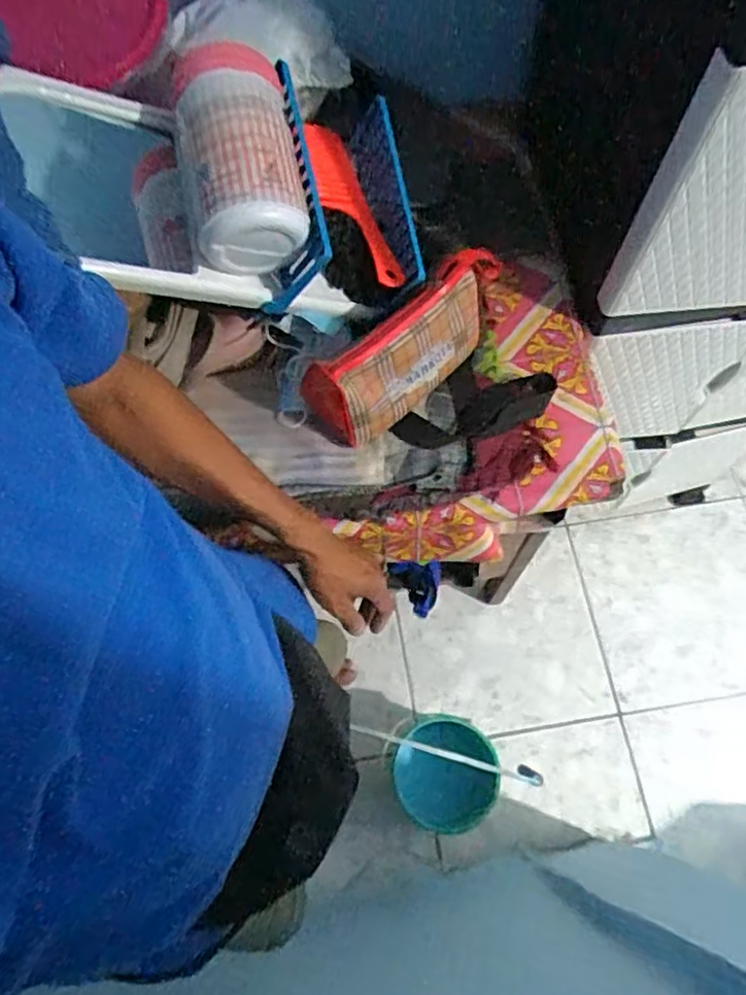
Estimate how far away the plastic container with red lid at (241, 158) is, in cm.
59.9
